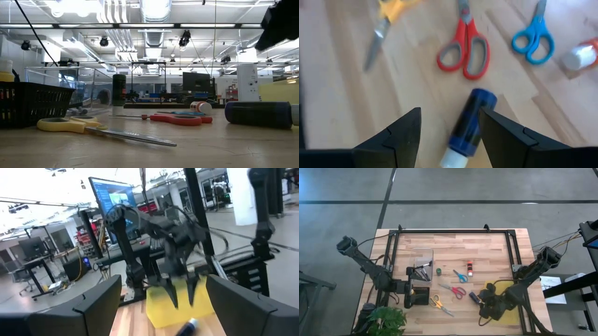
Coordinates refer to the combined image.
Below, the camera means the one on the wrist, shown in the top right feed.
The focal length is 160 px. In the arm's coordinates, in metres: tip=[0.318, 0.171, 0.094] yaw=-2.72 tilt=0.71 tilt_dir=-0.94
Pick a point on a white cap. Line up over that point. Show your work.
White cap: at (454, 162)
Spot straight below the gripper: (459, 127)
Gap right in the picture ≈ -0.007 m
Gap up in the picture ≈ -0.037 m
Picture right, in the arm's axes = (cos(yaw), sin(yaw)) = (cos(-2.72), sin(-2.72)) = (-0.912, -0.409)
Picture up, in the arm's axes = (-sin(yaw), cos(yaw)) = (0.409, -0.912)
Move = gap right × picture right + gap up × picture up = -0.007 × (-0.912, -0.409) + (-0.037) × (0.409, -0.912) = (-0.009, 0.037) m
New position = tip + move = (0.318, 0.171) + (-0.009, 0.037) = (0.309, 0.208) m
Length of the move = √((-0.009)² + 0.037²) = 0.038 m
Lined up before the move (within 0.02 m)? 0.038 ≥ 0.02, so no
